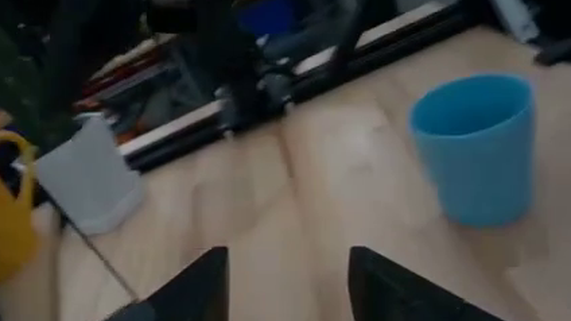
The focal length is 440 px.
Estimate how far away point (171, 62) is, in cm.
359.5
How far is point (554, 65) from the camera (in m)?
0.491
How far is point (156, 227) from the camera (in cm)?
59.5
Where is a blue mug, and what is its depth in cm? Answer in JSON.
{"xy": [474, 147], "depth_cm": 30.4}
